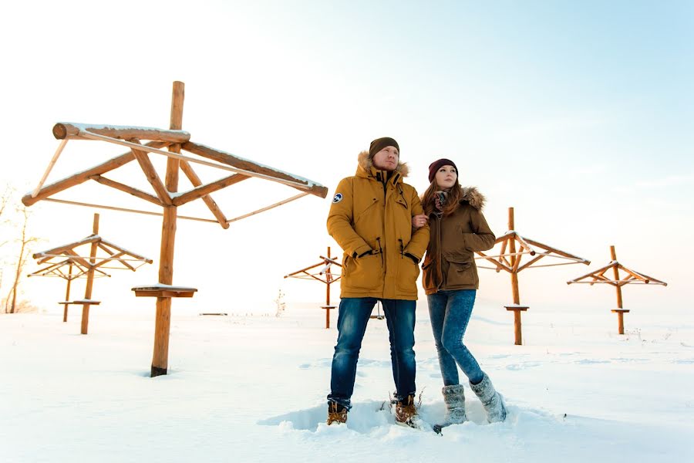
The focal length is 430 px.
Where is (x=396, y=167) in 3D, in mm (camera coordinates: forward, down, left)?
(3045, -453, -354)

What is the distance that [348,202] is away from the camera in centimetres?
288

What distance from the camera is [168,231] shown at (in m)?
4.84

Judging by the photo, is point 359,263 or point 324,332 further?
point 324,332

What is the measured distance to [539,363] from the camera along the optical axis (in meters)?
6.24

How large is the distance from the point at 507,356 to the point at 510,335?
7.46m

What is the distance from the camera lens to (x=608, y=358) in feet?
22.4

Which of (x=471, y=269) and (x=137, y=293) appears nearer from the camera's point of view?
(x=471, y=269)

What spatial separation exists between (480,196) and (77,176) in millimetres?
4262

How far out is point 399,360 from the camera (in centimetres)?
282

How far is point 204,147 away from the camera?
473cm

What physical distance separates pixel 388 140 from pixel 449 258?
0.94m

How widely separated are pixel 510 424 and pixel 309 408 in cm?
130

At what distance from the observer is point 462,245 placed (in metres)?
2.91

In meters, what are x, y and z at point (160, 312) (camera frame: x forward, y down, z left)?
(4.75, 0.89, 2.07)

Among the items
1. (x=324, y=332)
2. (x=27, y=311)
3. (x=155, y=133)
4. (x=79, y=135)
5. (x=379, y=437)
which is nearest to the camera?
(x=379, y=437)

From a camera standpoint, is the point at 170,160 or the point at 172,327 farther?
the point at 172,327

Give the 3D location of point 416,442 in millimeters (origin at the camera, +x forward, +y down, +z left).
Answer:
(2252, 1111, -368)

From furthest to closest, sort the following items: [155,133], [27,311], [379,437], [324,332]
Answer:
[27,311] → [324,332] → [155,133] → [379,437]

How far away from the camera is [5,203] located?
886 inches

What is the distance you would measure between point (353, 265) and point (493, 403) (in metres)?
1.25

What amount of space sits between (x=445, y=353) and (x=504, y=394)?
1.33 m

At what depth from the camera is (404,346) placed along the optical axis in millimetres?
2789
